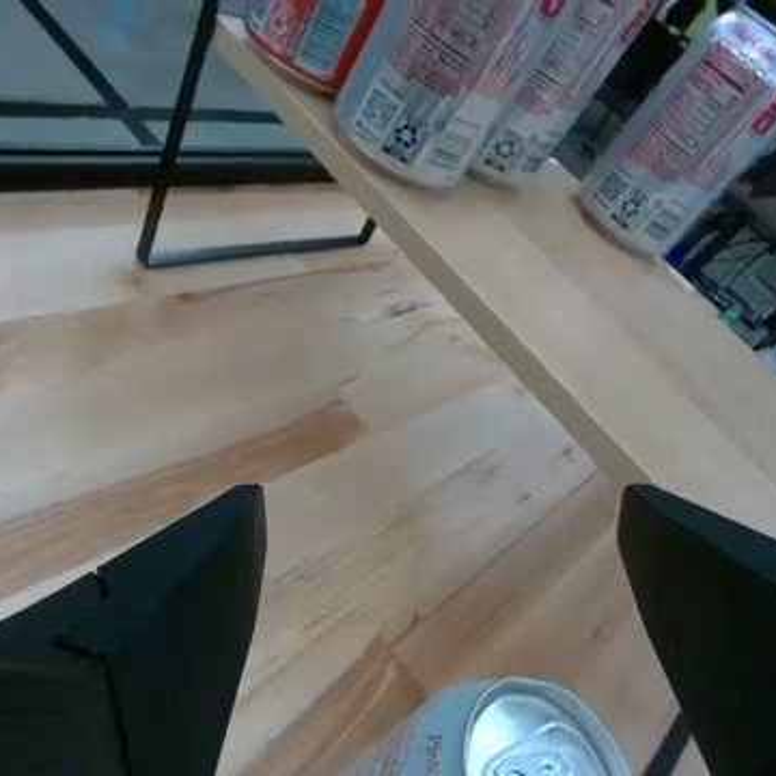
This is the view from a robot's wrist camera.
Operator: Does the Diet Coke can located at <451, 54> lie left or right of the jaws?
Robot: Right!
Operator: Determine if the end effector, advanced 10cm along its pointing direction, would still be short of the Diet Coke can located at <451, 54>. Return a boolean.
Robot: true
